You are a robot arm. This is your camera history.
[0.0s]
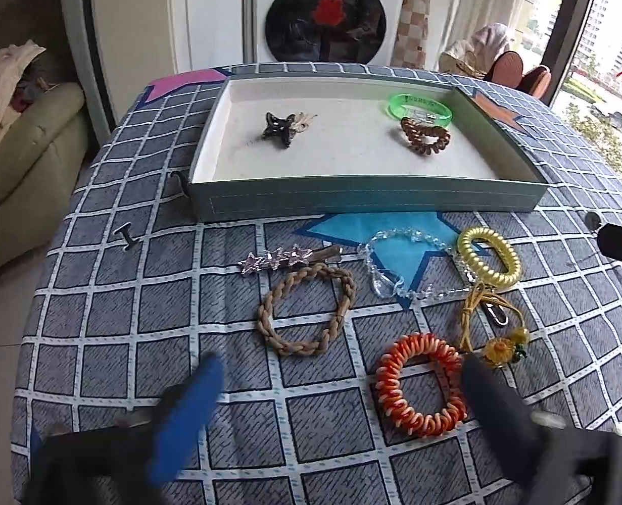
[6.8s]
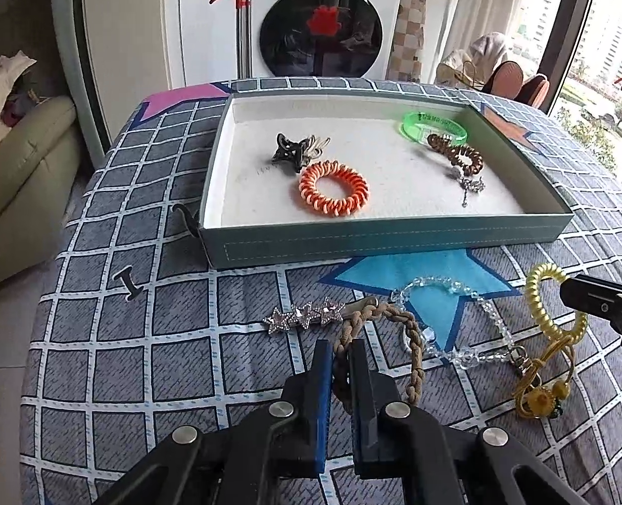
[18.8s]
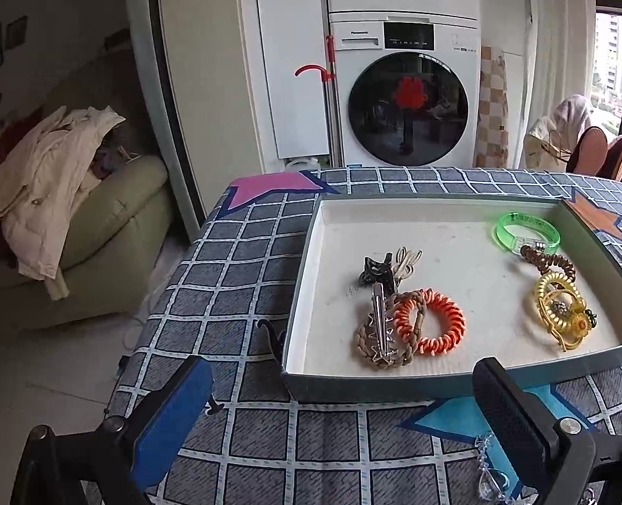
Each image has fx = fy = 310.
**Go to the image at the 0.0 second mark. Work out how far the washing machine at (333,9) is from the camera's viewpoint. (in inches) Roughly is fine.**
About 38 inches.

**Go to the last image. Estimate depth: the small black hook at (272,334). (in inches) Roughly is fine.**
Close to 9 inches.

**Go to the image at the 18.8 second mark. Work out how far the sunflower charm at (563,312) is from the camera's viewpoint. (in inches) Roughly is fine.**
Roughly 7 inches.

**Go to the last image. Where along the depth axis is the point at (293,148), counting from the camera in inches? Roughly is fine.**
The point at (293,148) sits about 51 inches away.

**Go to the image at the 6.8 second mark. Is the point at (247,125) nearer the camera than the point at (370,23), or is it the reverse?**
Should be the point at (247,125).

